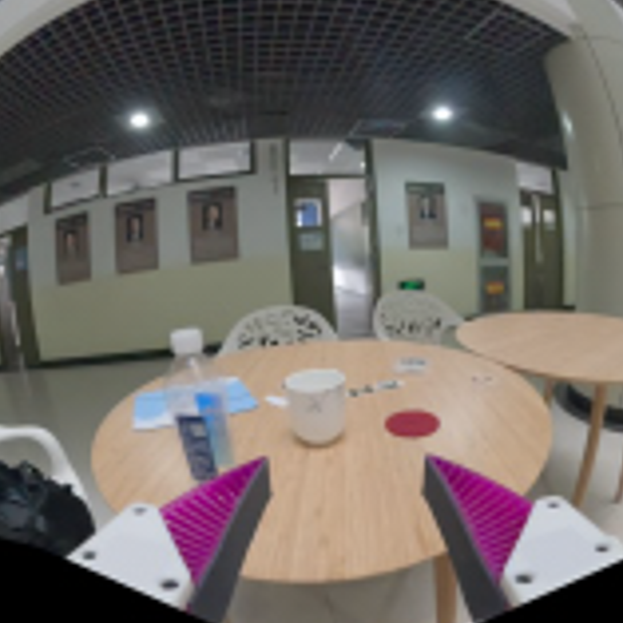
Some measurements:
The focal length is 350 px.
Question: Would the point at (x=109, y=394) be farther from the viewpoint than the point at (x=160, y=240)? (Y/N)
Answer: N

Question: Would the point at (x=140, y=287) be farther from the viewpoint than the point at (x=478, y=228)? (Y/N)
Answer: N

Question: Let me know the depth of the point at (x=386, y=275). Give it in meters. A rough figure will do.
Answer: 5.2 m

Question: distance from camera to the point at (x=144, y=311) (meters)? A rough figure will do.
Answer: 4.6 m

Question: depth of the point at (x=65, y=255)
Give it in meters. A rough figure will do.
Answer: 4.1 m

